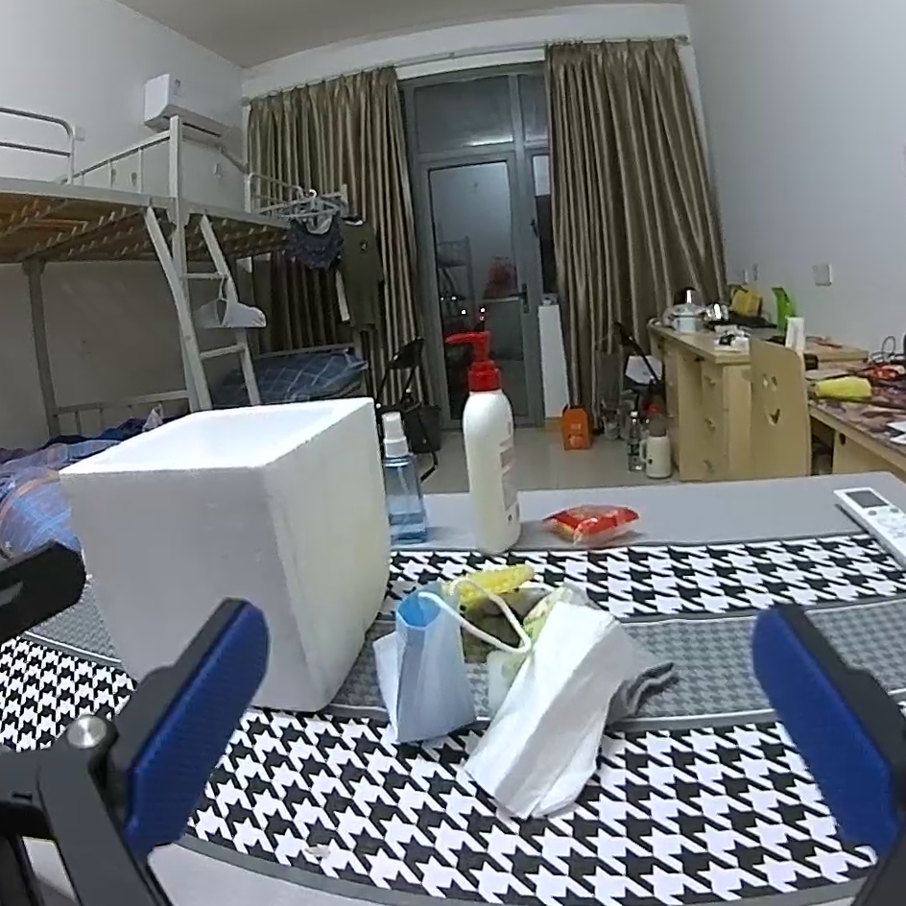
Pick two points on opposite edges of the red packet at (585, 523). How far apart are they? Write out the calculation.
True span ≈ 8.2 cm
Opposite edges: (551, 529), (637, 515)
Apparent span = √((637 - 551)² + (529 - 515)²) = 87 px
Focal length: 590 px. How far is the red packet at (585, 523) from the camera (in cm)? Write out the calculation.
Depth = focal length · true span / apparent span = 590 · 8.2 / 87 = 55.6 cm
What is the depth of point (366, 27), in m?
3.408
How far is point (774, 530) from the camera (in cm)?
51.9
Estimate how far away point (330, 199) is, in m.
3.490
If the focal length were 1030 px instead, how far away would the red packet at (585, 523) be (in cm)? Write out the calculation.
Depth = focal length · true span / apparent span = 1030 · 8.2 / 87 = 97.1 cm
